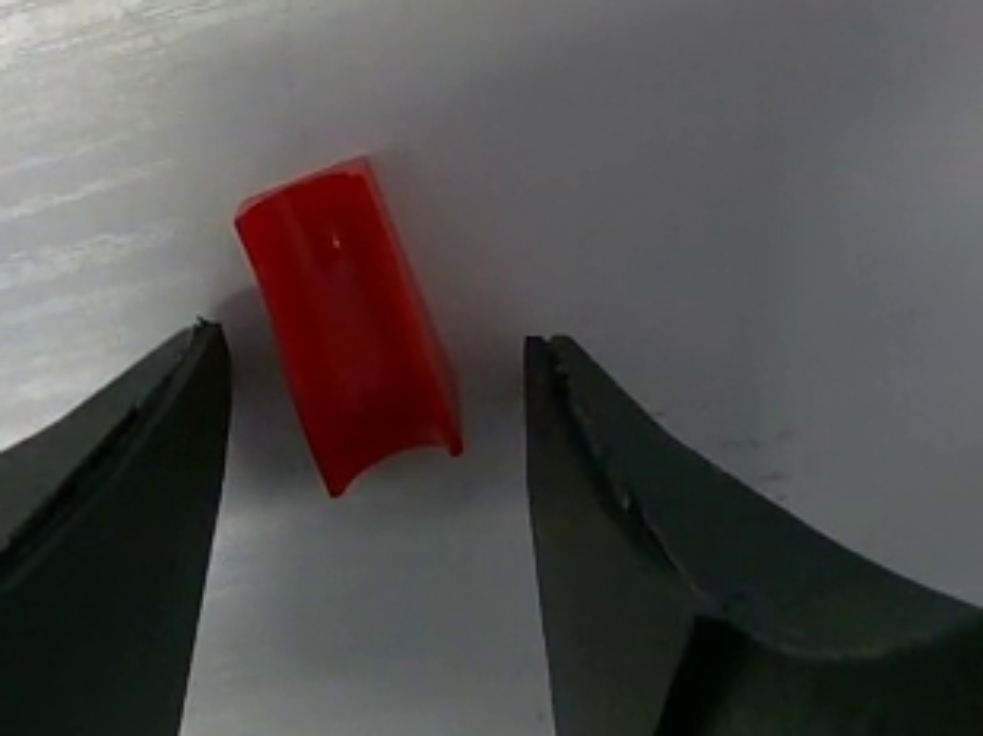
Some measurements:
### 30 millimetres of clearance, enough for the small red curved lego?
Yes

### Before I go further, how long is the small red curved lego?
34 millimetres

